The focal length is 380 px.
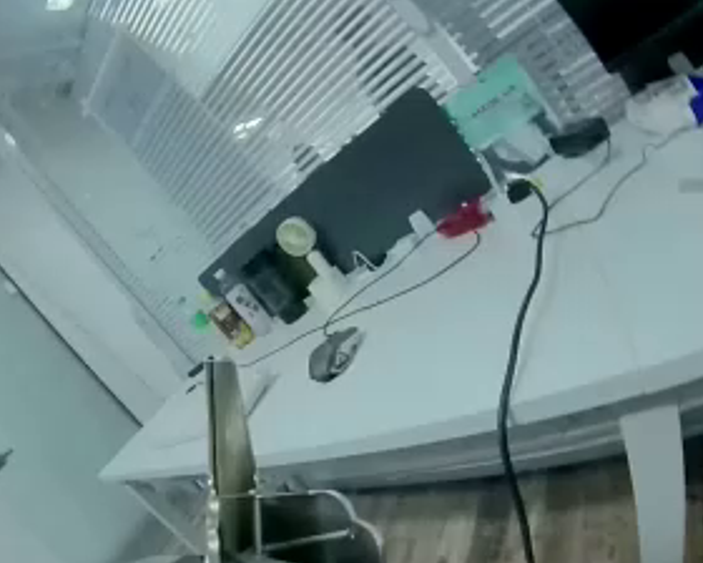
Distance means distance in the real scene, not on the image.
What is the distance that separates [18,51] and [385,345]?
156.9cm

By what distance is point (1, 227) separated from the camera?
1.704 m

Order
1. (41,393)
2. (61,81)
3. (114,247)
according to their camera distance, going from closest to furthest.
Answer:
(61,81), (114,247), (41,393)

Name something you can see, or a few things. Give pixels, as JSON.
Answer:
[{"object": "plate", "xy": [214, 461]}]

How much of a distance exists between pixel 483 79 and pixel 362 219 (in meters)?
0.361

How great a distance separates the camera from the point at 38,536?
1.103 meters

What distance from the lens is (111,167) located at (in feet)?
3.653

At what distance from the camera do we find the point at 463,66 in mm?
720

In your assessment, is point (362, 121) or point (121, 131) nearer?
point (362, 121)

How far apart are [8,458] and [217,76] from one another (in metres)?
1.897

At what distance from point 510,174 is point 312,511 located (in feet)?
2.452

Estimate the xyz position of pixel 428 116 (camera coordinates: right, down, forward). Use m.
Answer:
(0.152, -0.305, 0.747)

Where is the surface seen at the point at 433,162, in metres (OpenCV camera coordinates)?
(0.162, -0.229, 0.782)

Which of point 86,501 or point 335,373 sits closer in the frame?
point 335,373

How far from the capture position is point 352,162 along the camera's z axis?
82.4 centimetres

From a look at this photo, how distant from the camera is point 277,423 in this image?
496 mm

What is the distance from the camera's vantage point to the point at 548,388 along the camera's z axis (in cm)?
27.9

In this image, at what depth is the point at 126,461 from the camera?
78.0 cm
